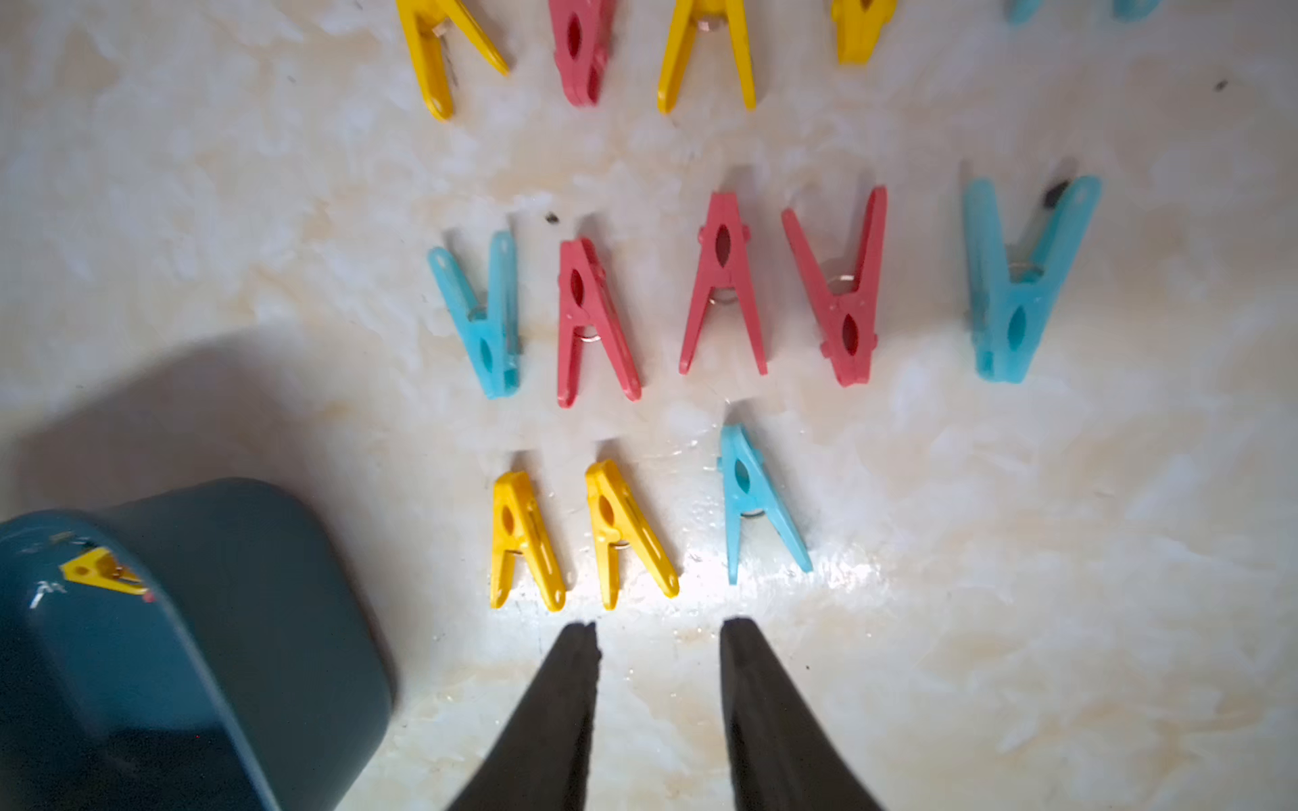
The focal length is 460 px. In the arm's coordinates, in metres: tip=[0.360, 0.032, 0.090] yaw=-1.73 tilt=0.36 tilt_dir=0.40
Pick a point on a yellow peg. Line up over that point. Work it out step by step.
Yellow peg: at (619, 525)
Going straight down, the gripper lands at: (695, 503)
Offset right in the picture: about -0.027 m
Offset up in the picture: about -0.005 m
Picture right, in the arm's axes = (cos(yaw), sin(yaw)) = (cos(-1.73), sin(-1.73)) = (-0.159, -0.987)
Picture up, in the arm's axes = (-sin(yaw), cos(yaw)) = (0.987, -0.159)
Move = offset right * picture right + offset up * picture up = -0.027 * (-0.159, -0.987) + (-0.005) * (0.987, -0.159) = (-0.001, 0.027) m
Target = tip + move = (0.360, 0.032) + (-0.001, 0.027) = (0.359, 0.059) m
Distance to move = sqrt((-0.001)^2 + 0.027^2) = 0.027 m
Already lined up (within 0.02 m)? 0.027 >= 0.02, so no
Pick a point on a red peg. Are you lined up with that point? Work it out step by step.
Red peg: at (845, 313)
Going straight down, the gripper lands at: (695, 503)
Offset right in the picture: about 0.047 m
Offset up in the picture: about 0.067 m
Picture right, in the arm's axes = (cos(yaw), sin(yaw)) = (cos(-1.73), sin(-1.73)) = (-0.159, -0.987)
Picture up, in the arm's axes = (-sin(yaw), cos(yaw)) = (0.987, -0.159)
Move = offset right * picture right + offset up * picture up = 0.047 * (-0.159, -0.987) + 0.067 * (0.987, -0.159) = (0.059, -0.057) m
Target = tip + move = (0.360, 0.032) + (0.059, -0.057) = (0.419, -0.025) m
Distance to move = sqrt(0.059^2 + (-0.057)^2) = 0.082 m
Lined up (within 0.02 m)? 0.082 >= 0.02, so no
